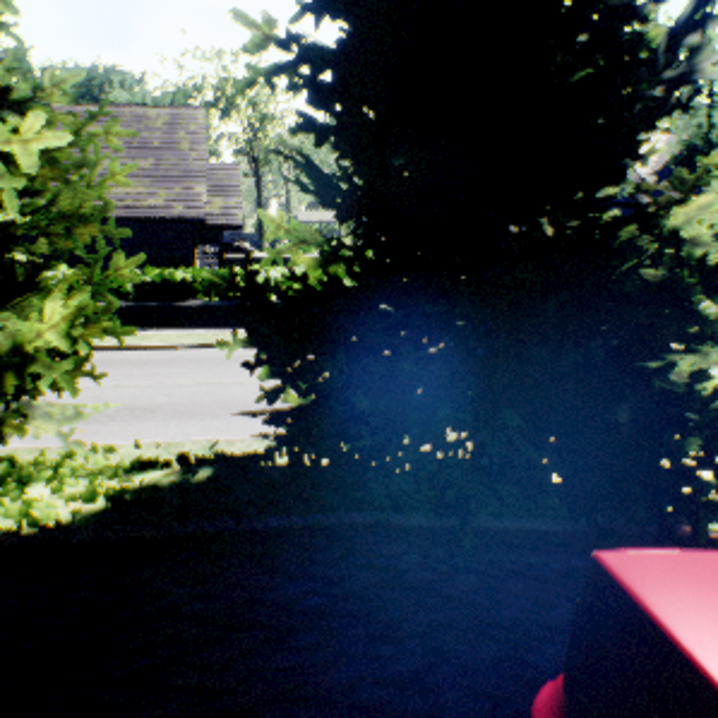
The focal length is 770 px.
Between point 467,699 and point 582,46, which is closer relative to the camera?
point 467,699

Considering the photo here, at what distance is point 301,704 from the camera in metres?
3.31

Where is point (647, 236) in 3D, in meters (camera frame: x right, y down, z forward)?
(2.28, -0.99, 6.06)

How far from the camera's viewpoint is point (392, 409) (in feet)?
19.3

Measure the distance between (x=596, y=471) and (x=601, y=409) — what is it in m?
0.47

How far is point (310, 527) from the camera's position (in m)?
5.07

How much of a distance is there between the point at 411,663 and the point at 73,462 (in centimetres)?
326

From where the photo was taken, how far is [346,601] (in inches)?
167

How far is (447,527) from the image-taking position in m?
5.39

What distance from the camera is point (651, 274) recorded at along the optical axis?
6058 mm

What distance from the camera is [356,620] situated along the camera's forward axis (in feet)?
13.3

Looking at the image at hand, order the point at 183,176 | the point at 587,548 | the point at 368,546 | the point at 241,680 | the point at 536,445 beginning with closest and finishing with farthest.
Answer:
the point at 241,680 → the point at 368,546 → the point at 587,548 → the point at 536,445 → the point at 183,176

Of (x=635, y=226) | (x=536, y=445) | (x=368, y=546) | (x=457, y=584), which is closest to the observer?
(x=457, y=584)

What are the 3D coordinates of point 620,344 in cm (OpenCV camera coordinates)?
(179, -12, 533)

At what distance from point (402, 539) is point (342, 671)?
1686mm

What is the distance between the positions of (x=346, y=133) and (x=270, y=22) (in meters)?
1.19

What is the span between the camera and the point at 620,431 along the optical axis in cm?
581

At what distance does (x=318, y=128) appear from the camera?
20.3 feet

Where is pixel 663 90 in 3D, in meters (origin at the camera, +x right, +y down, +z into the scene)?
(2.53, -2.24, 6.20)

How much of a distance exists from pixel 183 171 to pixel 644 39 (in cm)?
2276

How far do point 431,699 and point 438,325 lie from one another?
3544 mm

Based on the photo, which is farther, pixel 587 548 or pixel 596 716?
pixel 587 548

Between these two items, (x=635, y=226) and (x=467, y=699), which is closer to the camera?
(x=467, y=699)
